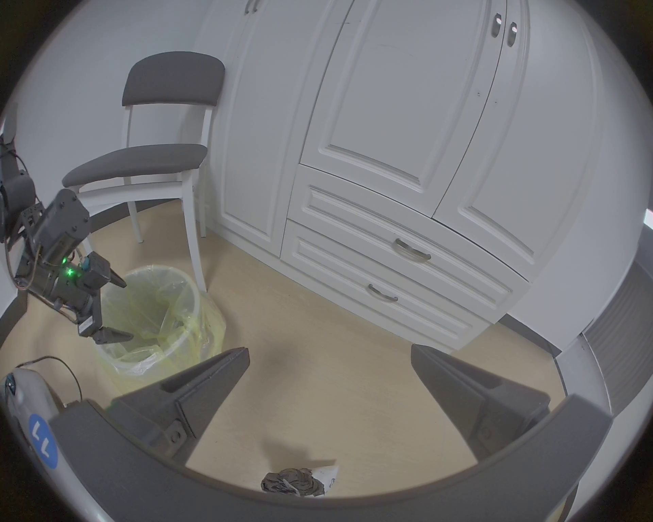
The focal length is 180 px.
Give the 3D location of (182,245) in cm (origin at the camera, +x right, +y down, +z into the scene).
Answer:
(-66.9, -7.6, 67.7)

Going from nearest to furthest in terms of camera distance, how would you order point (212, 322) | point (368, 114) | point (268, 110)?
point (212, 322) → point (368, 114) → point (268, 110)

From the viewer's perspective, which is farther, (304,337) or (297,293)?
(297,293)

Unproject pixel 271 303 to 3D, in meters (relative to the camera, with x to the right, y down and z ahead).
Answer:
(-0.200, 0.151, 0.612)

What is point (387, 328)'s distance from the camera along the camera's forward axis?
641 mm

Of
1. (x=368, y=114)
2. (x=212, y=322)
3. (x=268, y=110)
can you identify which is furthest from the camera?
(x=268, y=110)

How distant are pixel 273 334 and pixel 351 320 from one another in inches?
11.70

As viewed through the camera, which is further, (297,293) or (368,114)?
(297,293)

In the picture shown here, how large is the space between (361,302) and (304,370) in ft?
1.008

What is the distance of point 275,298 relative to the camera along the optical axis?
634mm

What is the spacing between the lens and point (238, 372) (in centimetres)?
7.2

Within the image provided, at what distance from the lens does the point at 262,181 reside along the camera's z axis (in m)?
0.557

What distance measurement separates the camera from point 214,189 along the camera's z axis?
669mm

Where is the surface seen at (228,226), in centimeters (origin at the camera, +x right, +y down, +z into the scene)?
(-44.8, -15.8, 73.3)

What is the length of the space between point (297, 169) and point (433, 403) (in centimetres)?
88.2

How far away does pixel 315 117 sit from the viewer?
0.395 meters

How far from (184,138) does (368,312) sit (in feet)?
3.818

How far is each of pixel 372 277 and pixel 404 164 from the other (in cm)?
34.5

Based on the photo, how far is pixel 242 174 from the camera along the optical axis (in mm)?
574

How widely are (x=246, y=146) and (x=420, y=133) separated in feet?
1.787

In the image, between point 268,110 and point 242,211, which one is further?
point 242,211

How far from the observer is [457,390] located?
0.050m

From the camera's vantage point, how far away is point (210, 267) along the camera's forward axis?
2.092ft
